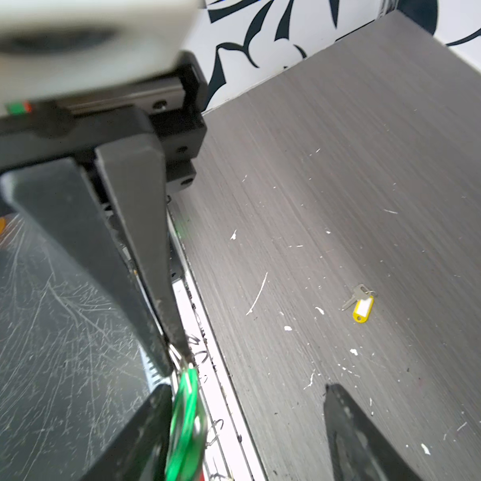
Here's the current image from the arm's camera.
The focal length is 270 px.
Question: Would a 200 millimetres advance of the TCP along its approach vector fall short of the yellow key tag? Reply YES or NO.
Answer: YES

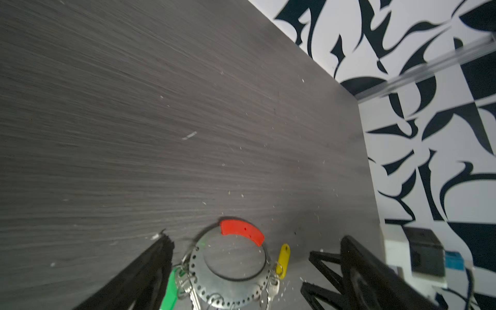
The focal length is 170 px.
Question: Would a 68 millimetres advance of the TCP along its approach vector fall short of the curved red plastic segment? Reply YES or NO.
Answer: YES

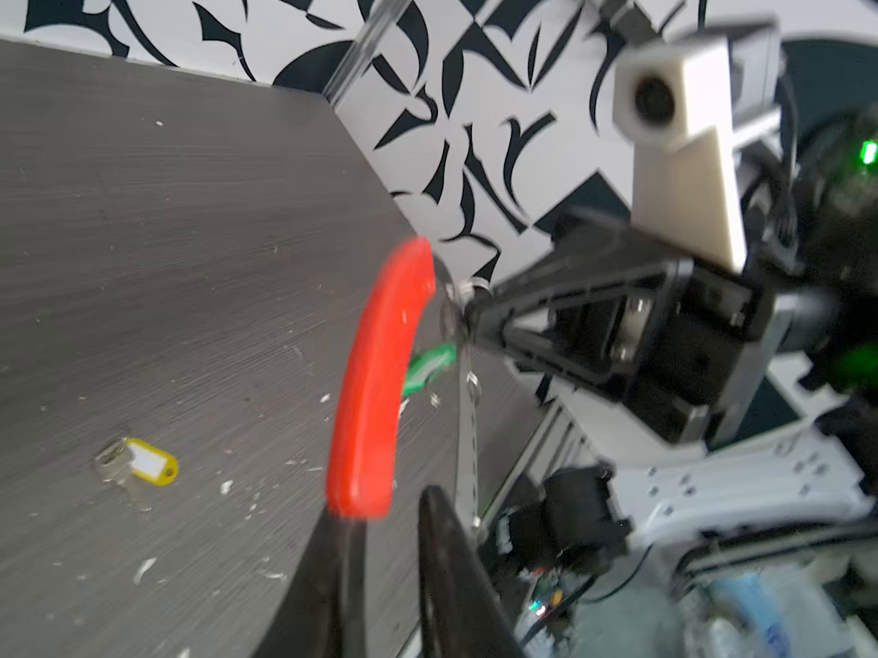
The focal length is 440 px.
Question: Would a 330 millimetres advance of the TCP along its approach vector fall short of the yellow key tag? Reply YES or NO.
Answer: NO

